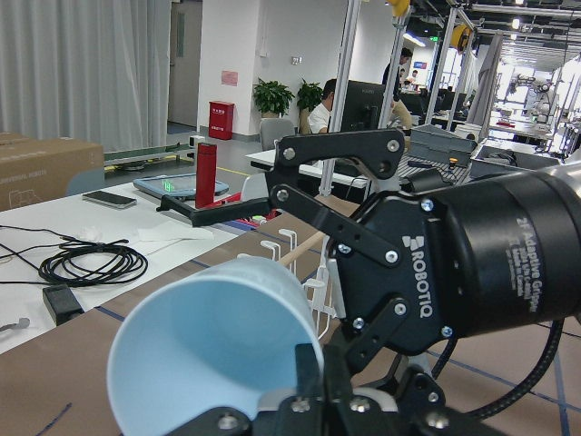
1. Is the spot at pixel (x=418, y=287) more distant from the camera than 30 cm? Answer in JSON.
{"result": false}
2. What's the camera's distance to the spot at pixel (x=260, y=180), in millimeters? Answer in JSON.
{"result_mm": 204}
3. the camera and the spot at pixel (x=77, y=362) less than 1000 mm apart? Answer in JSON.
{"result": true}
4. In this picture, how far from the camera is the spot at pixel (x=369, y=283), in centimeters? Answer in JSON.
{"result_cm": 20.1}
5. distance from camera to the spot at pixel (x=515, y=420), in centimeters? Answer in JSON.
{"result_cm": 59.4}
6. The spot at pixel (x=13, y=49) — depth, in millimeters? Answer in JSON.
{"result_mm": 3180}
